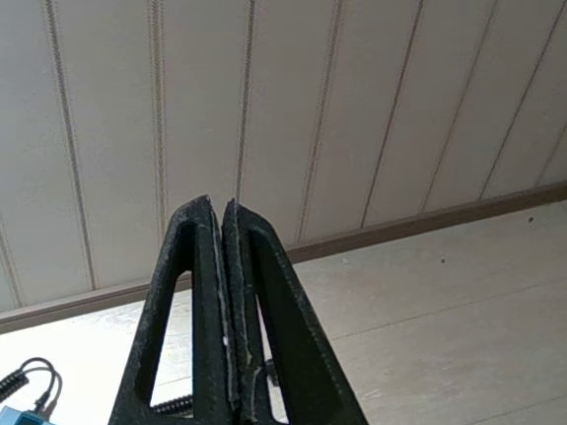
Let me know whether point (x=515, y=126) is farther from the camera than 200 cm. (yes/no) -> No.
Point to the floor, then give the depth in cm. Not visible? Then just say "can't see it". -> (x=513, y=364), 93.6 cm
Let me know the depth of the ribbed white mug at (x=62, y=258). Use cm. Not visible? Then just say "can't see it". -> can't see it
